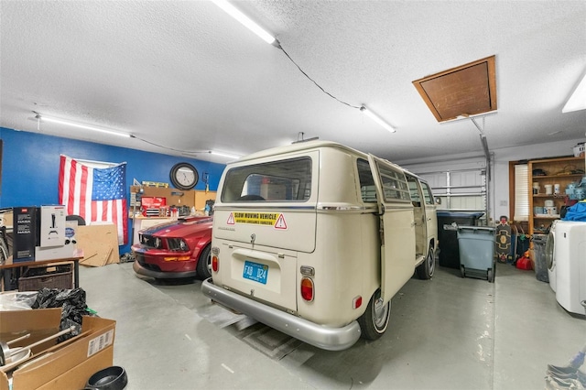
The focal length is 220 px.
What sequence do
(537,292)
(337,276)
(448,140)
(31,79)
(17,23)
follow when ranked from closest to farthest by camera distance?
(337,276) < (17,23) < (31,79) < (537,292) < (448,140)

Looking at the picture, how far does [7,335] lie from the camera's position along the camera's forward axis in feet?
5.23

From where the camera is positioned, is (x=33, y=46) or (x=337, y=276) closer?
(x=337, y=276)

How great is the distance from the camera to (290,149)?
2.01 m

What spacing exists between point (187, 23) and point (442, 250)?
6.03 m

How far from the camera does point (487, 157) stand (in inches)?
246

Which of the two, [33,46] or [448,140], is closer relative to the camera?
[33,46]

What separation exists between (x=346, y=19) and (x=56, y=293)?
11.4 feet

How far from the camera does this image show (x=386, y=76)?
2832 mm

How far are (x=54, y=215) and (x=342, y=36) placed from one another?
379 centimetres

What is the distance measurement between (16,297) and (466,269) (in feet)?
20.6

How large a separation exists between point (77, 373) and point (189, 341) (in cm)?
93

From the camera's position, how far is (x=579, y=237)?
2.96m

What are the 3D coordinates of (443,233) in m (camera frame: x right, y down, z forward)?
(3.36, 0.87, 5.02)

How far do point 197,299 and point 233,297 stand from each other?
5.22 feet

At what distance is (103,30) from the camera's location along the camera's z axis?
2.14 metres

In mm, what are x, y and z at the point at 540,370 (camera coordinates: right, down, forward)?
(2063, 1461, 1874)

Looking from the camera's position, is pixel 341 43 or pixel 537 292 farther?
pixel 537 292

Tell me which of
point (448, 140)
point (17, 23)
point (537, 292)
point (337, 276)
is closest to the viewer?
point (337, 276)

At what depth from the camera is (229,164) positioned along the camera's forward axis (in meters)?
2.60

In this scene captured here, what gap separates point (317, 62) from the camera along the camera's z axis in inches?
102

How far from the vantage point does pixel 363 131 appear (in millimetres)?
4992

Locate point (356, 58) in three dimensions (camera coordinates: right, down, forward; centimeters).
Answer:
(71, -152, 249)
